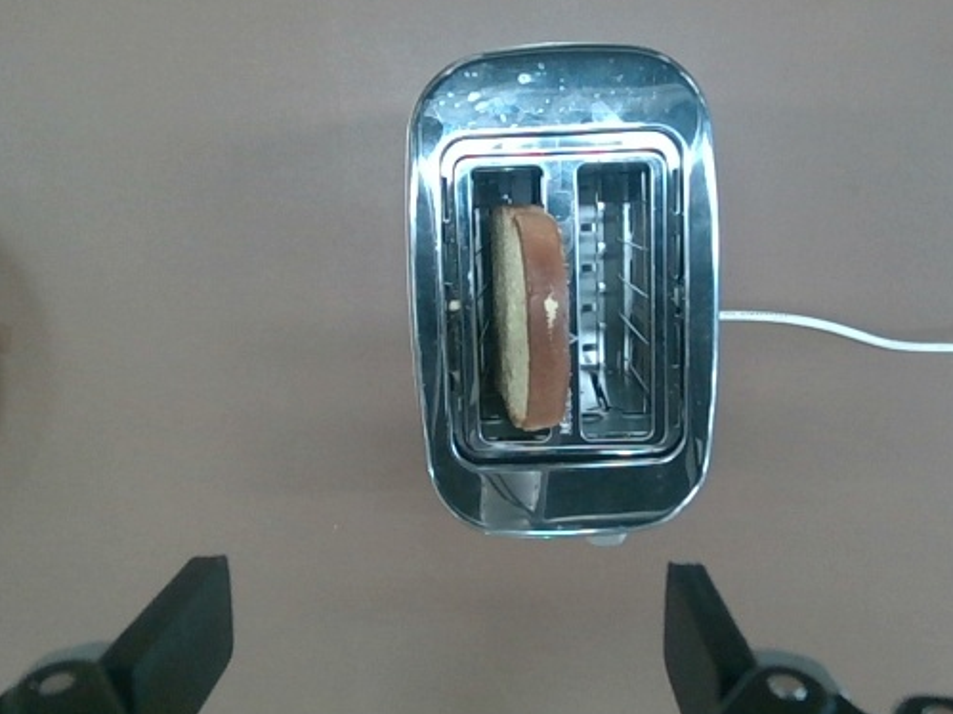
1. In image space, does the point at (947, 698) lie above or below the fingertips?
Below
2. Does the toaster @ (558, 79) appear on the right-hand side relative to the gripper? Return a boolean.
True
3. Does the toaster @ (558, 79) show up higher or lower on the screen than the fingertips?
Higher
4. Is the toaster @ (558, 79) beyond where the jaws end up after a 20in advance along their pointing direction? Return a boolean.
False
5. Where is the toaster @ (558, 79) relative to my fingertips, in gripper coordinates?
Right 1.5in, up 5.8in and forward 8.2in
